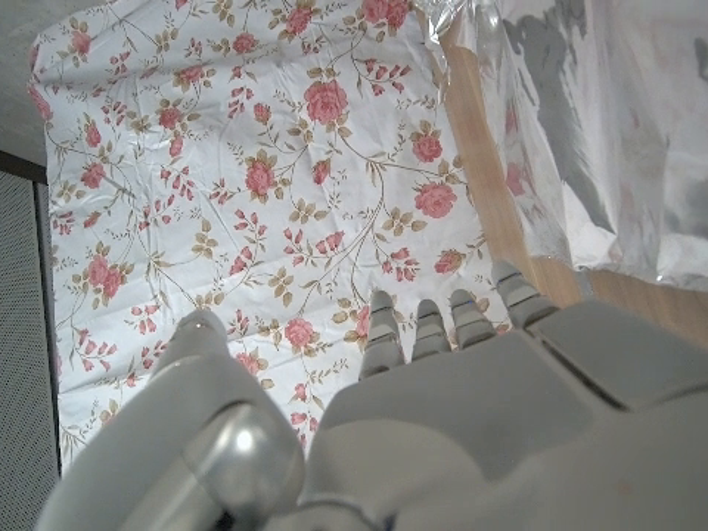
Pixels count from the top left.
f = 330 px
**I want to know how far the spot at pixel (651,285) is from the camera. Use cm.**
15.6 cm

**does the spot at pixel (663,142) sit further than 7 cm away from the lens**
yes

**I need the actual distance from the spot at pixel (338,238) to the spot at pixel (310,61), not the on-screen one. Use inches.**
12.9 in

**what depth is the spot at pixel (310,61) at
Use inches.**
25.4 in

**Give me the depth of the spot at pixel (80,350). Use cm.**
67.1 cm

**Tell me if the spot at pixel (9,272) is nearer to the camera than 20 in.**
no

